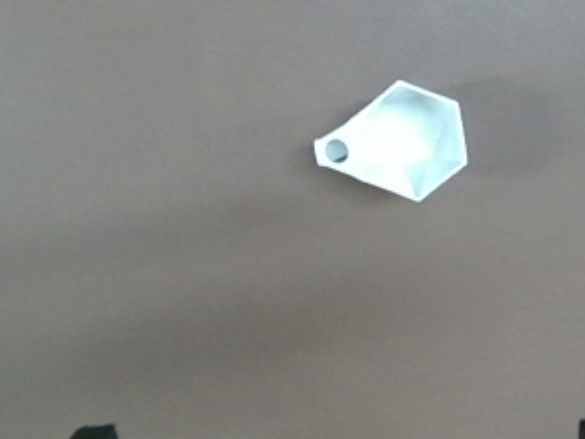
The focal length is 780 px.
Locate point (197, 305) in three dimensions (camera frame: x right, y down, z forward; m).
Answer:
(-0.079, 0.073, 0.693)

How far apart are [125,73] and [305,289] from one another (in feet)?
0.775

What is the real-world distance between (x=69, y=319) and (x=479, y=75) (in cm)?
41.1

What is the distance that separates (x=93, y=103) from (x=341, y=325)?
0.281m

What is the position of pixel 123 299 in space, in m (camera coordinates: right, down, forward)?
(-0.143, 0.067, 0.702)

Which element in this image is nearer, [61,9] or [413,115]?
[413,115]

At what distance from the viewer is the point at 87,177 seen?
0.685 m

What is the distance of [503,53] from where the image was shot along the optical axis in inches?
23.98

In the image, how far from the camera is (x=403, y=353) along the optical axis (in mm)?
673

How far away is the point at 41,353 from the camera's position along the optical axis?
0.723 meters

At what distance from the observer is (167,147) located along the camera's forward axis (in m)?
0.669

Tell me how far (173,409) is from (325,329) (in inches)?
6.05

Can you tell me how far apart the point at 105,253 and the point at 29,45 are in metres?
0.186

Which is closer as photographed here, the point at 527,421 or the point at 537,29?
the point at 537,29

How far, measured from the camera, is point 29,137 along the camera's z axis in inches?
27.01

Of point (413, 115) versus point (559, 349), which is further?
point (559, 349)

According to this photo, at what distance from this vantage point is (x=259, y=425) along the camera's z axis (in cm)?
70.6

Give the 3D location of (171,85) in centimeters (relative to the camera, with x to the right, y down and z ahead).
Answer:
(-9.9, -11.3, 65.8)

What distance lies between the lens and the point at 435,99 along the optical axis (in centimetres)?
59.5

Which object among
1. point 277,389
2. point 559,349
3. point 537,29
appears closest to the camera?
point 537,29

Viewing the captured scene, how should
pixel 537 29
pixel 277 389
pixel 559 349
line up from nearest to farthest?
pixel 537 29 → pixel 559 349 → pixel 277 389

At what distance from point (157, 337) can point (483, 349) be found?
28.2cm

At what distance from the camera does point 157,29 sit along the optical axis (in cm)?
65.1
